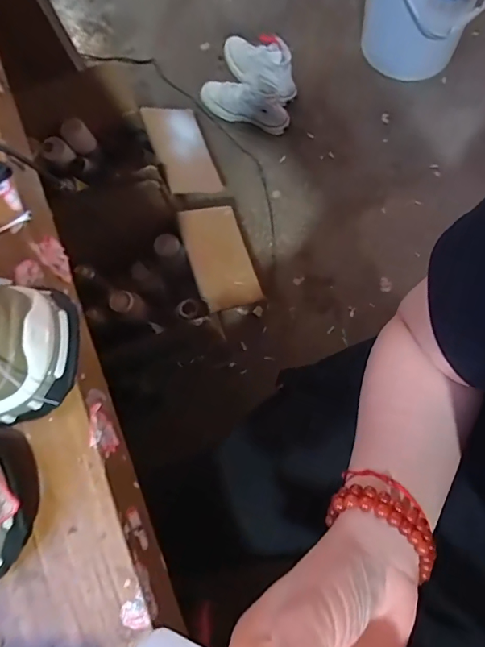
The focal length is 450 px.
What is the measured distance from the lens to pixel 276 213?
46.27 inches

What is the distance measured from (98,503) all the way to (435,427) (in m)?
0.237

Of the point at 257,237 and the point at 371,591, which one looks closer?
the point at 371,591

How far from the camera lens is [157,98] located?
1.335 metres

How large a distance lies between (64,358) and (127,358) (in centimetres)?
60.6

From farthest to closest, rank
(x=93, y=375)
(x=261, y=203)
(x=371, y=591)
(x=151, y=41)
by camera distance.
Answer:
(x=151, y=41) → (x=261, y=203) → (x=93, y=375) → (x=371, y=591)

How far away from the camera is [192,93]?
50.17 inches

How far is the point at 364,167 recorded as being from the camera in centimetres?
115.6

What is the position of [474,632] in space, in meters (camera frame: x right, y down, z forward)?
(0.238, 0.314, 0.426)

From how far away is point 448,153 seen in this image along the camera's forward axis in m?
1.139

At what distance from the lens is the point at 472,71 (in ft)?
3.846

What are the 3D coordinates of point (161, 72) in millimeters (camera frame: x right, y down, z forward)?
(-212, -702, 1308)

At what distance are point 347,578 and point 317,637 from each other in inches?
1.27

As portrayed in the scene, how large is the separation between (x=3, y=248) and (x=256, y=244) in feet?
2.733

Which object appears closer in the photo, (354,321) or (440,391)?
(440,391)

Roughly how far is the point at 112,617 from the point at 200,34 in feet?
4.702

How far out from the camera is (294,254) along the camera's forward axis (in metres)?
1.122

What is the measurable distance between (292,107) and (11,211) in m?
1.024

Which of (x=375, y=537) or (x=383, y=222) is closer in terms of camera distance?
(x=375, y=537)

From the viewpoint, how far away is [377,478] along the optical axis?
26.4 cm

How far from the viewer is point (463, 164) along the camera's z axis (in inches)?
44.63

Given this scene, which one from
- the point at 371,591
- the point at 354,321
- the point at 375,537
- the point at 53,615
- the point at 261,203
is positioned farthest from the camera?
the point at 261,203

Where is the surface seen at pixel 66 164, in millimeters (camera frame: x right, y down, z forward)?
(-360, -335, 1014)
